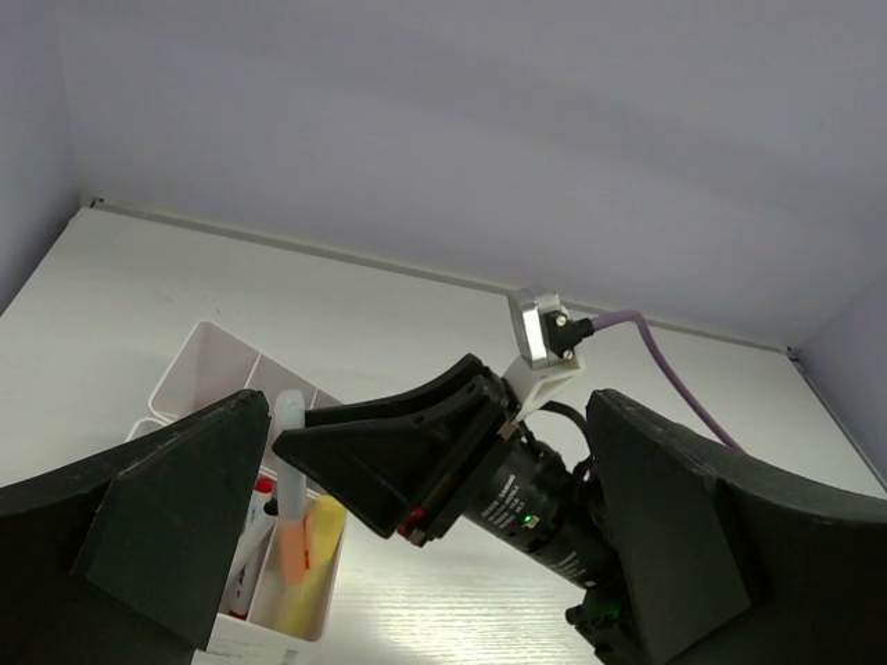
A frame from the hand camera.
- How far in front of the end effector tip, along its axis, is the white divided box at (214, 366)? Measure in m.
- 0.170 m in the pointing direction.
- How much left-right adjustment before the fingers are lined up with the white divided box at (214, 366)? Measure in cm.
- Around 17.7 cm left.
